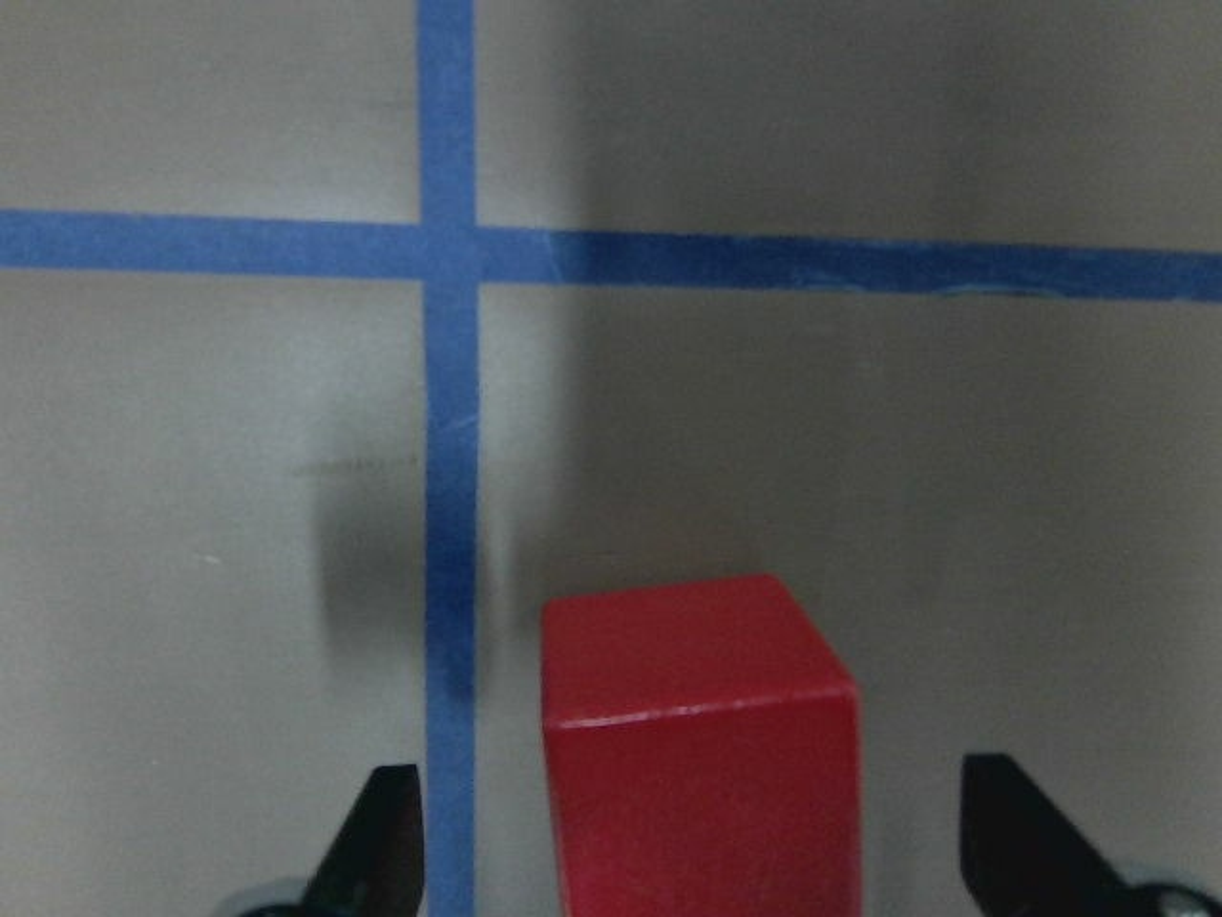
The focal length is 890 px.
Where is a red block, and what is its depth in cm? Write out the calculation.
Position in the image: (701, 707)
Edge pixels: (547, 746), (858, 746)
Span in the image = 858 - 547 = 311 px
Physical span: about 5.0 cm
Depth = focal length * physical span / span in the image = 890 * 5.0 / 311 = 14.3 cm
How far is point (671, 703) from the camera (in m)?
0.141
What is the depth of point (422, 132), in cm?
16.6
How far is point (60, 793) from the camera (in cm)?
18.7
